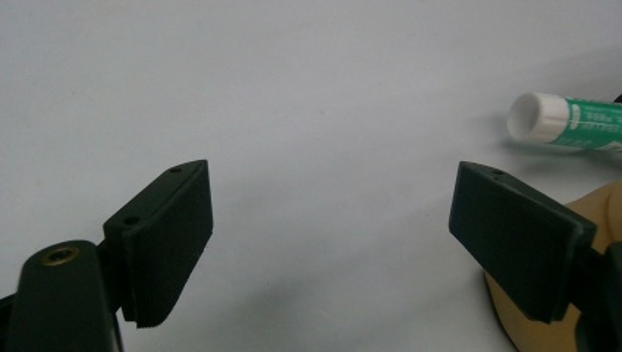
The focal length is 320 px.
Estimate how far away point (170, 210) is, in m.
0.08
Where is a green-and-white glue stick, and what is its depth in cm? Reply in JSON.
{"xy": [549, 119], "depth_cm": 15.9}
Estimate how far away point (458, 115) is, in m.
0.19
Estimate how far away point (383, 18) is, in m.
0.23
